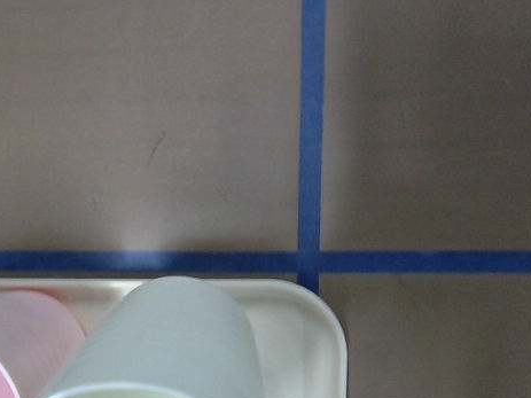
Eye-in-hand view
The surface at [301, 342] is 0 millimeters above the tabletop.
